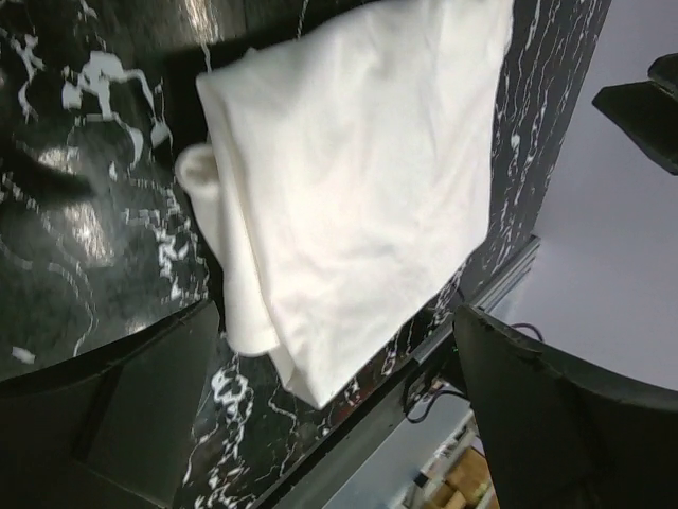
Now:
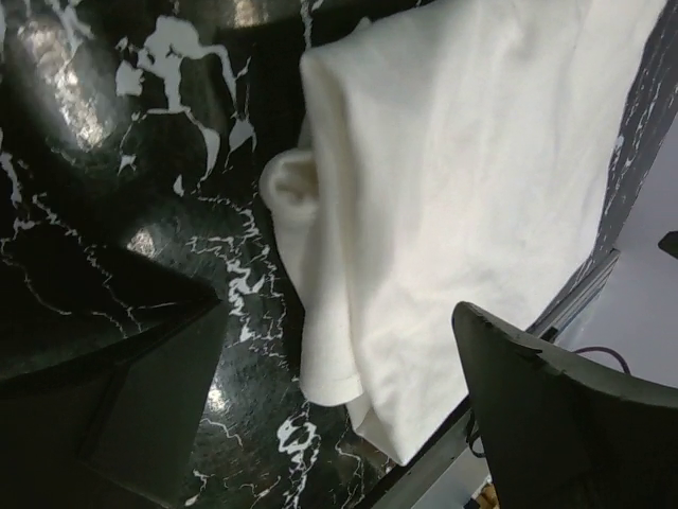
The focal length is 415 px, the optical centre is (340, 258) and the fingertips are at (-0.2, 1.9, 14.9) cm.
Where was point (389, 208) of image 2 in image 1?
[275, 190]
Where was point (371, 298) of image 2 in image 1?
[273, 263]
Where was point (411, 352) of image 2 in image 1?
[319, 310]
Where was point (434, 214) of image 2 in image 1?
[323, 197]
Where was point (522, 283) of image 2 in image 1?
[422, 257]
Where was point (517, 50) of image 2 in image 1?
[378, 70]
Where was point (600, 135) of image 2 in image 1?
[474, 133]
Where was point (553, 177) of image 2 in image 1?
[435, 168]
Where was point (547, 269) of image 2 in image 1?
[444, 245]
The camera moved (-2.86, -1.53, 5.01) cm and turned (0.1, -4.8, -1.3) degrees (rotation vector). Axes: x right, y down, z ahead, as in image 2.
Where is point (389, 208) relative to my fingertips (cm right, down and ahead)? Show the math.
Match in image 1: (275, 190)
Lens distortion: small
Corrected for the turn = (275, 190) rotated by (-0.1, 4.8, 1.3) degrees = (312, 190)
Parallax in x = 312 - 389 = -77 px
Pixels from centre = 312 - 340 = -28 px
Depth = (focal length * move right - pixels from centre * move ahead) / parallax = (415 * (-2.86) - (-28) * 5.01) / (-77) = (-1186.9 - (-140.28)) / (-77) = -1046.62 / (-77) = 13.6 cm
Right of the camera = (x - centre x) * depth / focal length = (389 - 340) * 13.6 / 415 = 1.6 cm
Down from the camera = (y - centre y) * depth / focal length = (208 - 258) * 13.6 / 415 = -1.6 cm
Offset = (right, down, depth) - fingertips = (1.6, -1.6, 13.6) - (-0.2, 1.9, 14.9) = (1.8, -3.5, -1.3) cm
Between the fingers? no
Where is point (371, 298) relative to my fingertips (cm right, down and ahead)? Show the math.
Match in image 1: (273, 263)
Lens distortion: small
Corrected for the turn = (273, 263) rotated by (-0.1, 4.8, 1.3) degrees = (308, 263)
Parallax in x = 308 - 371 = -63 px
Pixels from centre = 308 - 340 = -32 px
Depth = (focal length * move right - pixels from centre * move ahead) / parallax = (415 * (-2.86) - (-32) * 5.01) / (-63) = (-1186.9 - (-160.32)) / (-63) = -1026.58 / (-63) = 16.3 cm
Right of the camera = (x - centre x) * depth / focal length = (371 - 340) * 16.3 / 415 = 1.2 cm
Down from the camera = (y - centre y) * depth / focal length = (298 - 258) * 16.3 / 415 = 1.6 cm
Offset = (right, down, depth) - fingertips = (1.2, 1.6, 16.3) - (-0.2, 1.9, 14.9) = (1.4, -0.3, 1.4) cm
Between the fingers? maybe
